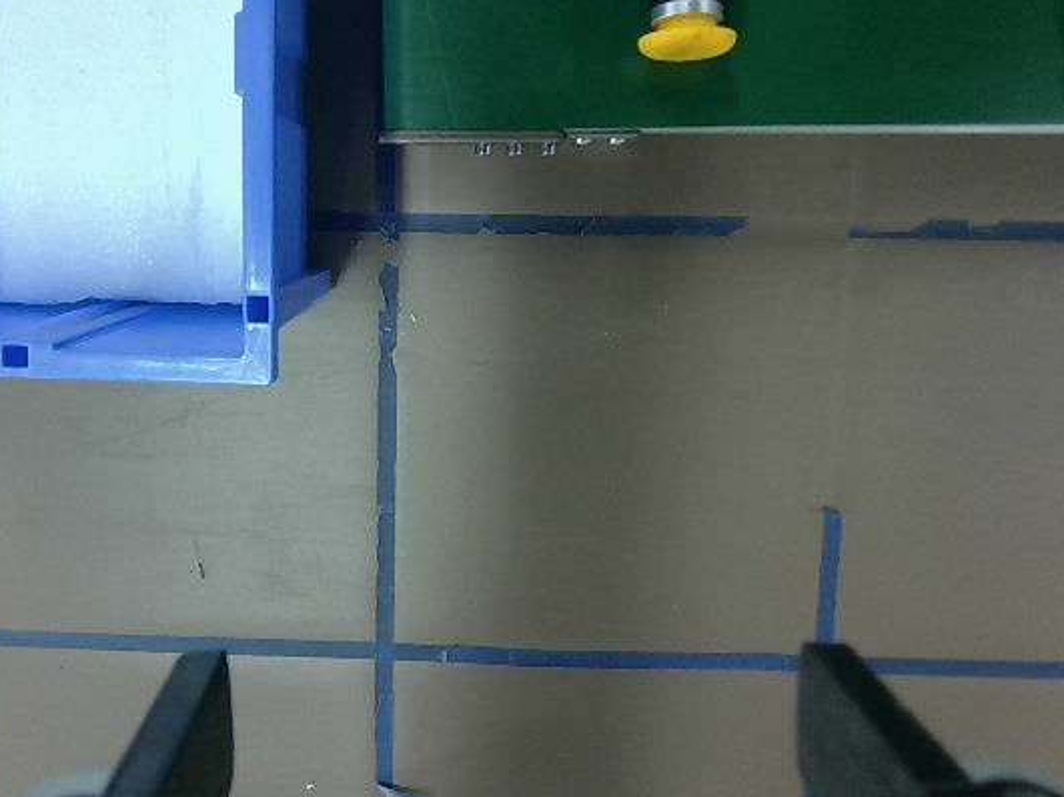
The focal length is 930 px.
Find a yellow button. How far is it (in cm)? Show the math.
Location: (690, 37)
Endpoints: (642, 37), (736, 37)
Span in the image = 736 - 642 = 94 px
Real span ≈ 3.8 cm
Depth = focal length · real span / span in the image = 930 · 3.8 / 94 = 37.6 cm
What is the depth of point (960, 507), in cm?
49.5
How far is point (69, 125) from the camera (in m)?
0.45
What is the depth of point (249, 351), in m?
0.35
